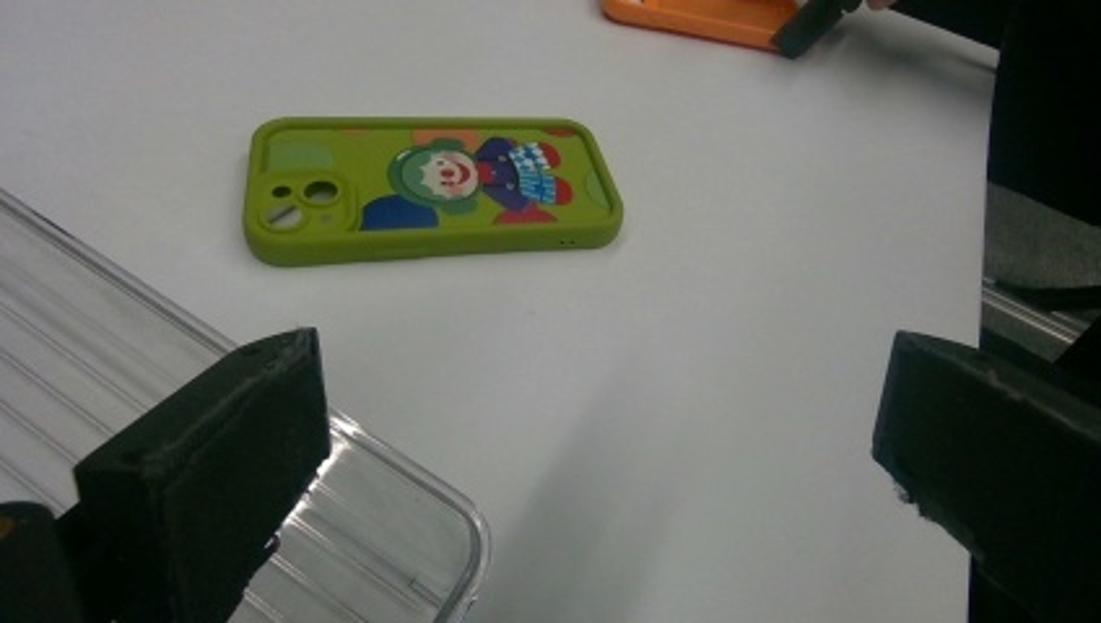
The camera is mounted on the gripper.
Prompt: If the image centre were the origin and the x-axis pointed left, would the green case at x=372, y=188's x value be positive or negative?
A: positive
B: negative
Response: A

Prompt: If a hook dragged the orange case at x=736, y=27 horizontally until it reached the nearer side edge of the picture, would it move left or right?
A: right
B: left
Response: A

